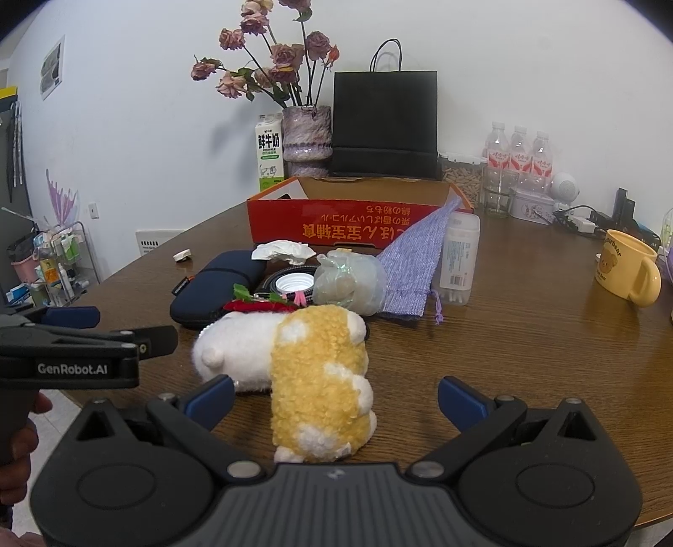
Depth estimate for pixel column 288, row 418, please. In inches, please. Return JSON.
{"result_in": 5.9}
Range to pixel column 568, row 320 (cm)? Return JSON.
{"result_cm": 27.8}
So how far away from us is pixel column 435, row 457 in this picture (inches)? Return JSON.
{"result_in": 2.4}
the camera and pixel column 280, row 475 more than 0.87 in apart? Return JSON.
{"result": true}
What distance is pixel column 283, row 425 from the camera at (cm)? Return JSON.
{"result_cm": 14.9}
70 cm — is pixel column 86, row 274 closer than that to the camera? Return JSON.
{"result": false}
